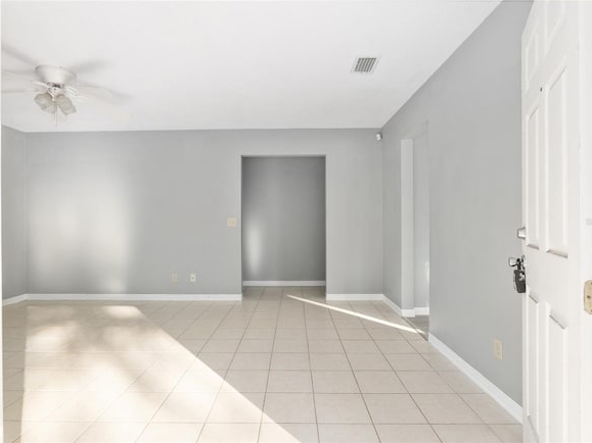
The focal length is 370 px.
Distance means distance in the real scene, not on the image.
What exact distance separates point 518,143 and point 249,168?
5.30 m

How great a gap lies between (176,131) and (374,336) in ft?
13.7

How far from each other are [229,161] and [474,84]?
378 cm

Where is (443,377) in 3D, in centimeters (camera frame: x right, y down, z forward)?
(112, 119, 283)

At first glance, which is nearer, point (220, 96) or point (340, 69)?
point (340, 69)

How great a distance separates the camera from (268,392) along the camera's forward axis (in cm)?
258

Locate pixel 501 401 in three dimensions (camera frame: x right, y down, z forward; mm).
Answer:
(1309, 1150, 2371)

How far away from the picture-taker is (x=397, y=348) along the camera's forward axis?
3488 millimetres

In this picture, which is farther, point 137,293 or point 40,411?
point 137,293

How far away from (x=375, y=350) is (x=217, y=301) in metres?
2.92

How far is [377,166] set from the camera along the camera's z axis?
5665mm

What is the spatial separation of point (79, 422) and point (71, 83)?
3040 mm

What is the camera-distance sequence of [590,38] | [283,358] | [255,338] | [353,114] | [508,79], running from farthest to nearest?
[353,114] → [255,338] → [283,358] → [508,79] → [590,38]

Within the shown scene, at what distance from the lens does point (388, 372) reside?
294 centimetres

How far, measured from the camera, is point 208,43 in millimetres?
2940

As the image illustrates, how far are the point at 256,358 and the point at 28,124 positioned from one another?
16.0ft

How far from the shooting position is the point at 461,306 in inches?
115

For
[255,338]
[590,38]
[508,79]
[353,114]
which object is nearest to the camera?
[590,38]

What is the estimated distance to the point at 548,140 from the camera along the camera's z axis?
137 centimetres

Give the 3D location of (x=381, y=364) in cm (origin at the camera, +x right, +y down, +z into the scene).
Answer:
(71, 120, 309)

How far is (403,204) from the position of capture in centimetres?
477

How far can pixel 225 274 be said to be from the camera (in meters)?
5.70

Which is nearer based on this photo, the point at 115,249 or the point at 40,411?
the point at 40,411
